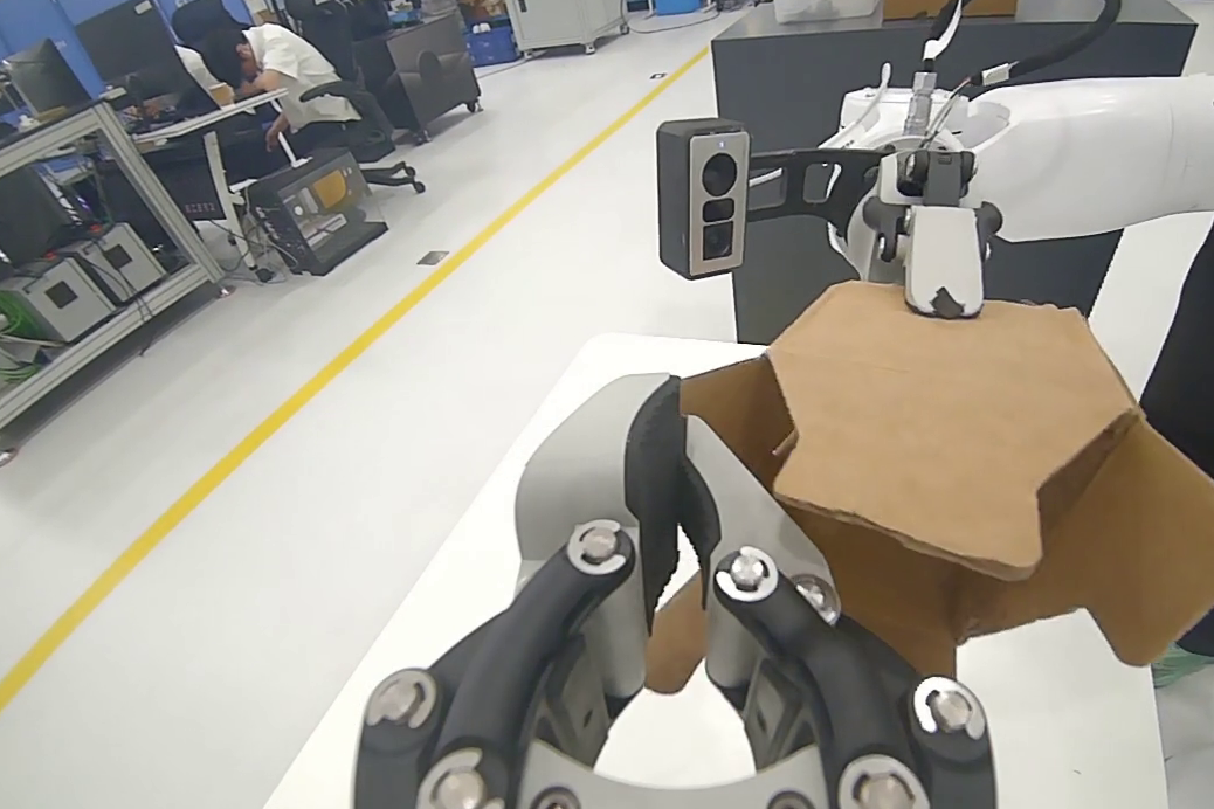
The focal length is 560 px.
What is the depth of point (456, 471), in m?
1.556
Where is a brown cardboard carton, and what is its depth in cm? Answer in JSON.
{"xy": [979, 477], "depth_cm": 10.4}
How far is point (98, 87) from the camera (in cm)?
224.1
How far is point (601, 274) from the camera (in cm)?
219.7
